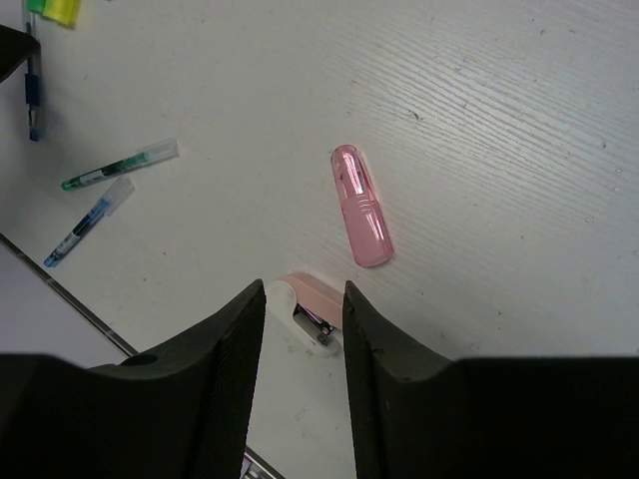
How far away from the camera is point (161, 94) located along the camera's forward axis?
33.4 centimetres

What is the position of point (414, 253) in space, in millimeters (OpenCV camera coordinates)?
(64, 6, 264)

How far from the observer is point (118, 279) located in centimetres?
37.0

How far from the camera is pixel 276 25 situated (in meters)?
0.29

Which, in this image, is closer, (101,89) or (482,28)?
(482,28)

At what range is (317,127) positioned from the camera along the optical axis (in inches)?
11.17

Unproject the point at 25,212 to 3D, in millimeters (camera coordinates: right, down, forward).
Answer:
(-316, -36, 415)

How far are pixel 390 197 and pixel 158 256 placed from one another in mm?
215

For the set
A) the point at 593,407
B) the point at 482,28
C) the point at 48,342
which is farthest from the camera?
the point at 48,342

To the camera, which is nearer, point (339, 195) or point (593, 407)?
point (593, 407)

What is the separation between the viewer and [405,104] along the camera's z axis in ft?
0.85

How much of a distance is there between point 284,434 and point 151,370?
0.922ft

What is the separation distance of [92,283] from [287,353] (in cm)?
21.9

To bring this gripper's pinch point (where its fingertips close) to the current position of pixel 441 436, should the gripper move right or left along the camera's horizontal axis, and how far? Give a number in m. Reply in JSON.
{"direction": "right", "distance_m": 0.020}

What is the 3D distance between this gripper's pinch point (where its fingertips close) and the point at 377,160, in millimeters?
149

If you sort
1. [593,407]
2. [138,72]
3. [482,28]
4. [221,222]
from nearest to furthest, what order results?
1. [593,407]
2. [482,28]
3. [221,222]
4. [138,72]

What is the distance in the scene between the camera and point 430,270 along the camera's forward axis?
0.857 feet

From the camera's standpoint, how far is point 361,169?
267 millimetres

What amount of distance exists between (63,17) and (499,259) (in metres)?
0.43

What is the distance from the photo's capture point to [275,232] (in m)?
0.30

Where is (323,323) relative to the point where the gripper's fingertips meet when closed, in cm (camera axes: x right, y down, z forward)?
(0.9, 3.8, 12.2)

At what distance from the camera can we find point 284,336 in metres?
0.31

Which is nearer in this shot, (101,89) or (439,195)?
(439,195)

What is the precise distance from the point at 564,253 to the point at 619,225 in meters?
0.03

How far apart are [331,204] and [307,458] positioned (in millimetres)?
202

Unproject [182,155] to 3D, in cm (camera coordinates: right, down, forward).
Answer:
(-11.7, -7.7, 33.1)

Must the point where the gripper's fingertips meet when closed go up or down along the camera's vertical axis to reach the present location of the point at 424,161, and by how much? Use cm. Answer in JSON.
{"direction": "up", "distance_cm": 7.2}
